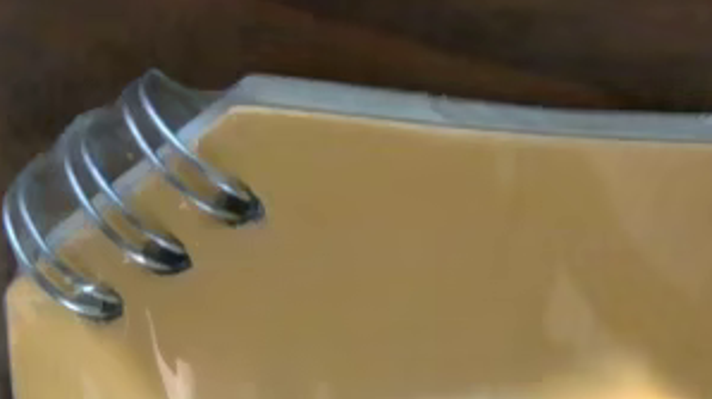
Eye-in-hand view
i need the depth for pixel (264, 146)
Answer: about 7.2 centimetres
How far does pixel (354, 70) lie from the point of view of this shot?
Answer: about 8.3 centimetres
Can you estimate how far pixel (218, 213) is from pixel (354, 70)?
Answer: about 2.2 centimetres
